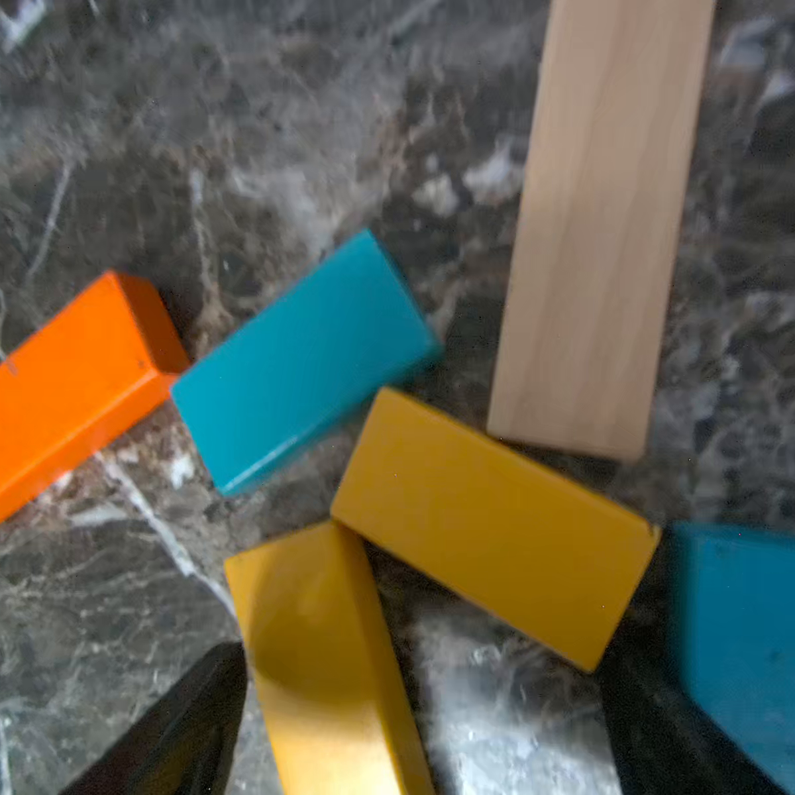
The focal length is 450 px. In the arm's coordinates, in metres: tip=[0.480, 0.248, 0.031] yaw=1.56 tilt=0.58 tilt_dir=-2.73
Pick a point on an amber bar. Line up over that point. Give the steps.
Amber bar: pixel (326, 654)
Where the gripper would land: (432, 641)
Error right in the image: about -0.019 m
Error up in the image: about 0.002 m
Image right, in the arm's axes = (cos(yaw), sin(yaw)) = (cos(1.56), sin(1.56)) = (0.011, 1.000)
Image up, in the arm's axes = (-sin(yaw), cos(yaw)) = (-1.000, 0.011)
Move = error right * image right + error up * image up = -0.019 * (0.011, 1.000) + 0.002 * (-1.000, 0.011) = (-0.002, -0.019) m
Goal = tip + move = (0.480, 0.248) + (-0.002, -0.019) = (0.478, 0.229) m
Distance to move = sqrt((-0.002)^2 + (-0.019)^2) = 0.019 m
Lined up to begin with (within 0.02 m)? 0.019 < 0.02, so yes
